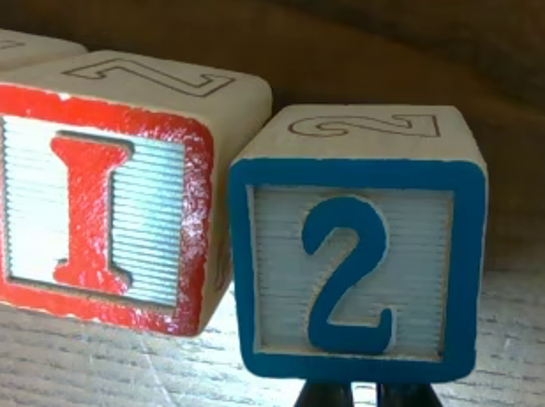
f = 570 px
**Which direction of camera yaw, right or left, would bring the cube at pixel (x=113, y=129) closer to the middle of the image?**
left

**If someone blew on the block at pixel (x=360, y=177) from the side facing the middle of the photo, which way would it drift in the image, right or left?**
right

